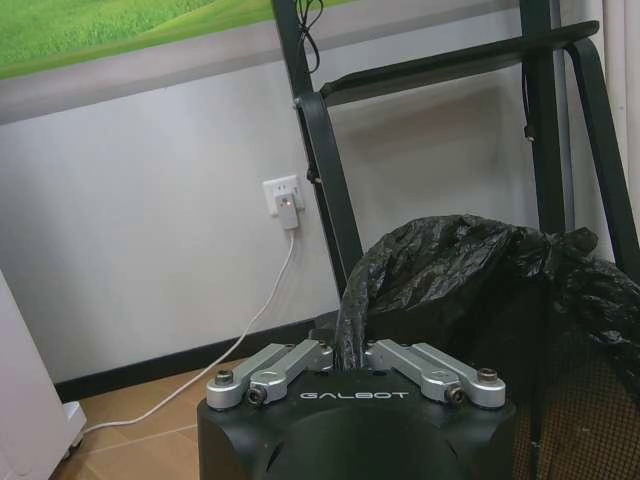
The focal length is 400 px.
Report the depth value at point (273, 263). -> around 1006 mm
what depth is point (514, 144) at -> around 1001 mm
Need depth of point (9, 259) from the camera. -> around 938 mm
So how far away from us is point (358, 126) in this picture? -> around 949 mm
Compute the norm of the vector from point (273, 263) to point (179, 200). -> around 275 mm
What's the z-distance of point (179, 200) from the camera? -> around 945 mm
